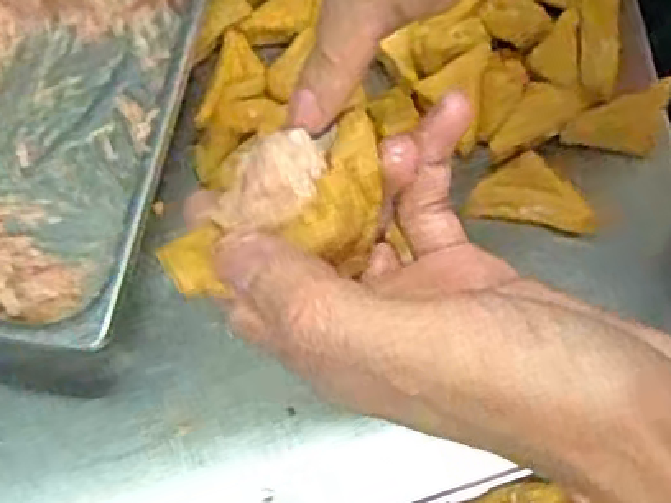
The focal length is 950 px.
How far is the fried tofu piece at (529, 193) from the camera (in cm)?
63.7
